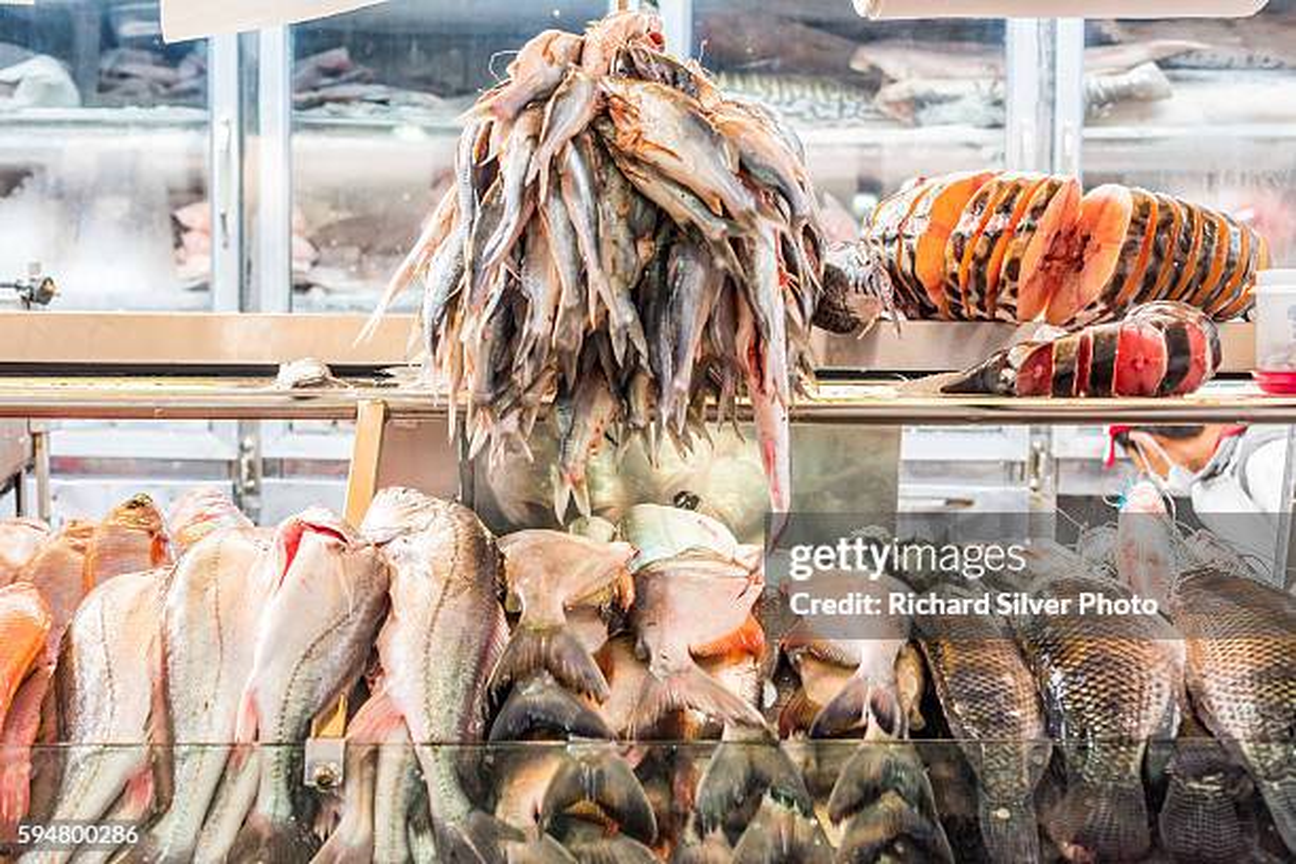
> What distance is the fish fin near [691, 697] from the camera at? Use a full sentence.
The depth at the fish fin near [691, 697] is 2.74 m.
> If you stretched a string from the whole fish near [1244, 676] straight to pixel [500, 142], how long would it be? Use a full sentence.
distance from the whole fish near [1244, 676] to pixel [500, 142] is roughly 1.20 m
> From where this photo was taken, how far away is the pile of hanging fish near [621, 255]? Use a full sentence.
From the viewpoint of this photo, the pile of hanging fish near [621, 255] is 2.58 m away.
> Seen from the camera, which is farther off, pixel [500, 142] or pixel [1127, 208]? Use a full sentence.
Measured from the camera, the farther of pixel [500, 142] and pixel [1127, 208] is pixel [1127, 208].
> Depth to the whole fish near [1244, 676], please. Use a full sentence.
From the viewpoint of this photo, the whole fish near [1244, 676] is 2.78 m away.
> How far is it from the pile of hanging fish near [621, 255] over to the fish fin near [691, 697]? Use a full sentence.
A straight line from the pile of hanging fish near [621, 255] to the fish fin near [691, 697] would be 0.59 m long.
